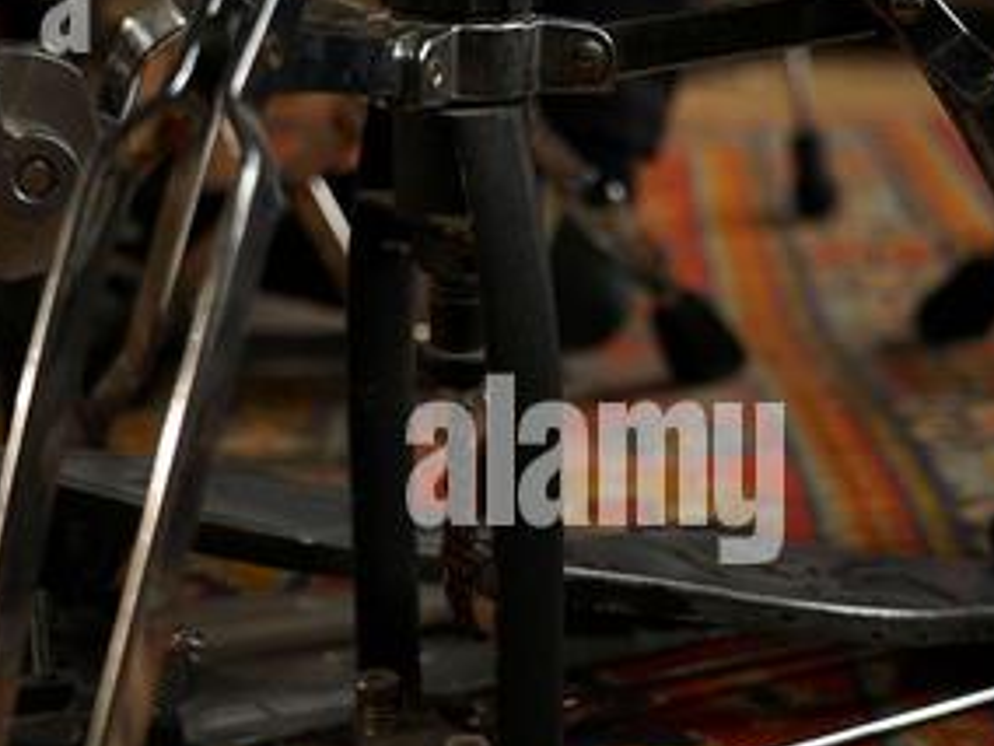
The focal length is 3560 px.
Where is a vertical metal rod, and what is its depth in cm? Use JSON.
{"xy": [379, 422], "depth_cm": 126.2}
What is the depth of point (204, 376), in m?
1.045
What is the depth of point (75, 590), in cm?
138.1
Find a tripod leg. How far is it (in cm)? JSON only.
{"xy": [22, 548], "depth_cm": 106.5}
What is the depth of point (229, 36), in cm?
108.5
